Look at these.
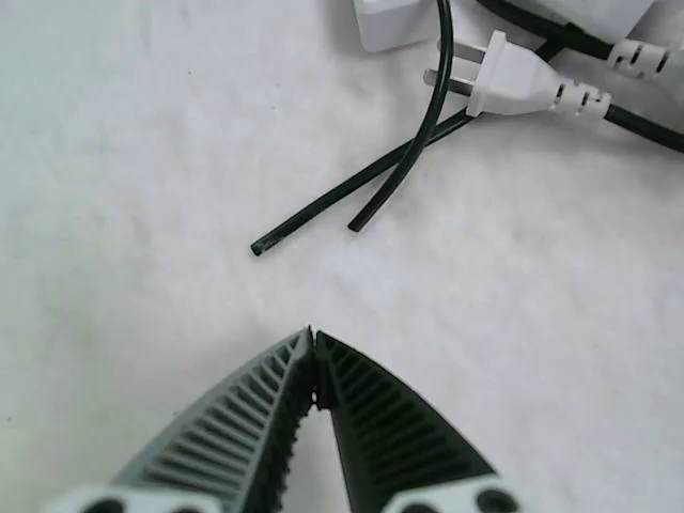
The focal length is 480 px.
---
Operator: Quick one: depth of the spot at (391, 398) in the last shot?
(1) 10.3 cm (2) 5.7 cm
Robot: (1) 10.3 cm
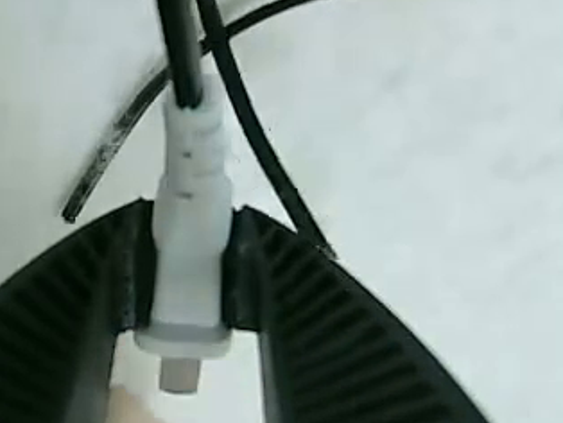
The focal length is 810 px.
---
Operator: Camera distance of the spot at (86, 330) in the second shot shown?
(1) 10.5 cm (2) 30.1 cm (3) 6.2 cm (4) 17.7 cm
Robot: (1) 10.5 cm
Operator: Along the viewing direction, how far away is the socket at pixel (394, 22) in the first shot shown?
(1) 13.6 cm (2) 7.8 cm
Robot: (1) 13.6 cm
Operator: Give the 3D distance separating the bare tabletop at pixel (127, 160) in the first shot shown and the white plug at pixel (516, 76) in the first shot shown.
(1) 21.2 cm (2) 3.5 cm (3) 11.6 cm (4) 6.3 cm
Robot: (3) 11.6 cm
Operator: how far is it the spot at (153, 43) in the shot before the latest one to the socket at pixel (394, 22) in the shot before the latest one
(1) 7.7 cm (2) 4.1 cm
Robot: (1) 7.7 cm
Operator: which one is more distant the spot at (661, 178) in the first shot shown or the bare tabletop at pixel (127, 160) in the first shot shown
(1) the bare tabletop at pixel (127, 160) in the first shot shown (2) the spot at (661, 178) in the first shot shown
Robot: (1) the bare tabletop at pixel (127, 160) in the first shot shown
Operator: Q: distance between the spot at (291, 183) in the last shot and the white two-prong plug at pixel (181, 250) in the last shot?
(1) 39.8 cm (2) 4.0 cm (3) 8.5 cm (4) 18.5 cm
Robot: (3) 8.5 cm
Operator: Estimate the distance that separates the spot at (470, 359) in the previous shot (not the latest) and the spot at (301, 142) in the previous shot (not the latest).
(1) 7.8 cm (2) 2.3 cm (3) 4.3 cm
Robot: (1) 7.8 cm
